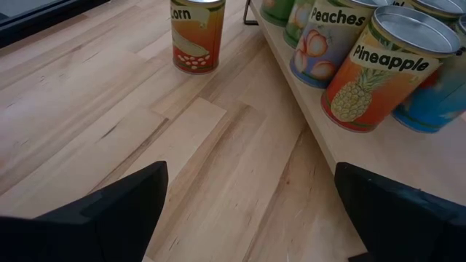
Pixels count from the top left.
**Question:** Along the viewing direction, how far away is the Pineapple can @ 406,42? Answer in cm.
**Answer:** Maybe 17.2 cm.

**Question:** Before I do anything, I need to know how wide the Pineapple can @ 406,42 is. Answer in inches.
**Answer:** Something like 2.5 in.

